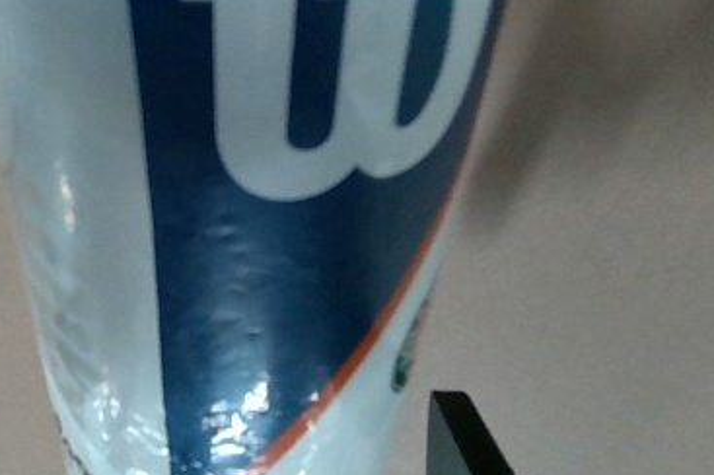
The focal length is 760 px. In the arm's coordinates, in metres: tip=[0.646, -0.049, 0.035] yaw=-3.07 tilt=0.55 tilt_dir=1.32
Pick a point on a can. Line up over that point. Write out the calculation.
Can: at (288, 119)
Going straight down, the gripper lands at: (207, 433)
Gap right in the image ≈ 0.020 m
Gap up in the image ≈ 0.100 m
Image right, in the arm's axes = (cos(yaw), sin(yaw)) = (cos(-3.07), sin(-3.07)) = (-0.997, -0.072)
Image up, in the arm's axes = (-sin(yaw), cos(yaw)) = (0.072, -0.997)
Move = gap right × image right + gap up × image up = 0.020 × (-0.997, -0.072) + 0.100 × (0.072, -0.997) = (-0.013, -0.101) m
Goal = tip + move = (0.646, -0.049) + (-0.013, -0.101) = (0.633, -0.150) m
Length of the move = √((-0.013)² + (-0.101)²) = 0.102 m
Lined up already (within 0.02 m)? 0.102 ≥ 0.02, so no
